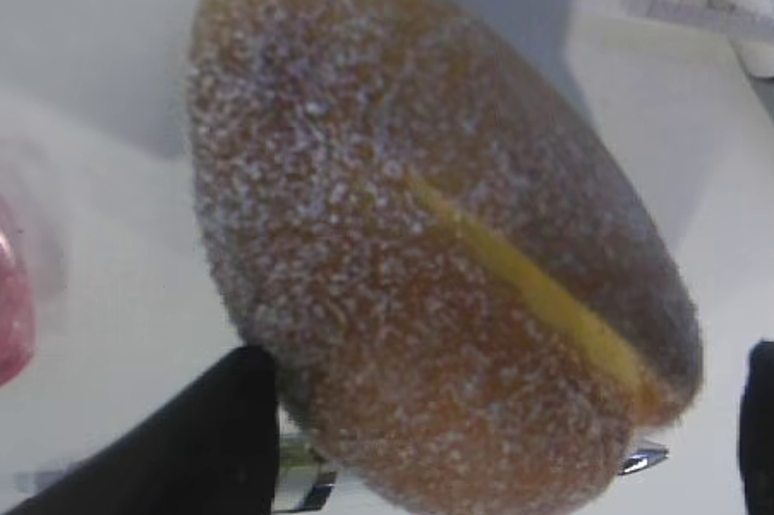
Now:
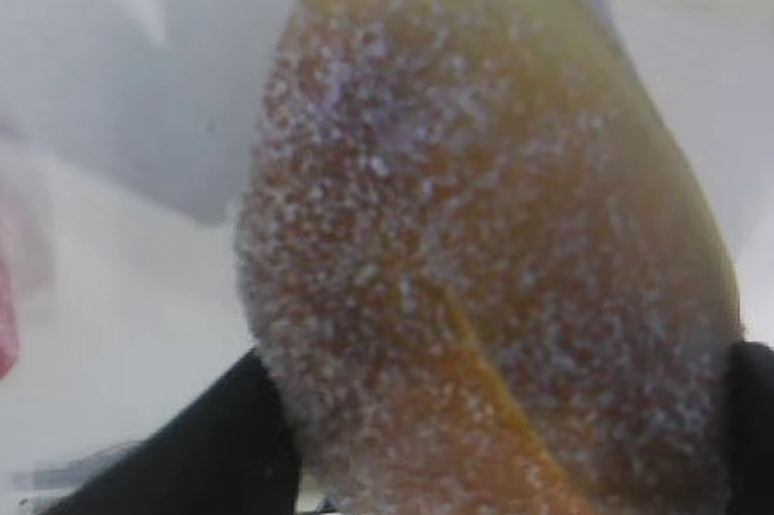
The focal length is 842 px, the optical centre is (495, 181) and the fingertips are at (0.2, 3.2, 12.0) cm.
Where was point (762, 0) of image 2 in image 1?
[681, 40]
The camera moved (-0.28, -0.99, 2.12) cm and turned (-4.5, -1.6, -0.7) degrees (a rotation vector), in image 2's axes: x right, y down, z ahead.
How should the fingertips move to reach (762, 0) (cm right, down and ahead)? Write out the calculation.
Match in image 1: (681, 40)
Lens distortion: small
With the camera's turn undone = (681, 40) rotated by (4.5, 1.6, 0.7) degrees = (711, -28)
Shift in x = 711 - 762 = -51 px
Pixels from centre = 711 - 495 = 216 px
Depth = (focal length × move right - pixels from centre × move ahead) / shift = (842 × (-0.28) - 216 × 2.12) / (-51) = (-235.76 - 457.92) / (-51) = -693.68 / (-51) = 13.6 cm
Right of the camera = (x - centre x) × depth / focal length = (762 - 495) × 13.6 / 842 = 4.3 cm
Down from the camera = (y - centre y) × depth / focal length = (0 - 181) × 13.6 / 842 = -2.9 cm
Offset = (right, down, depth) - fingertips = (4.3, -2.9, 13.6) - (0.2, 3.2, 12.0) = (4.1, -6.1, 1.6) cm
Between the fingers? no
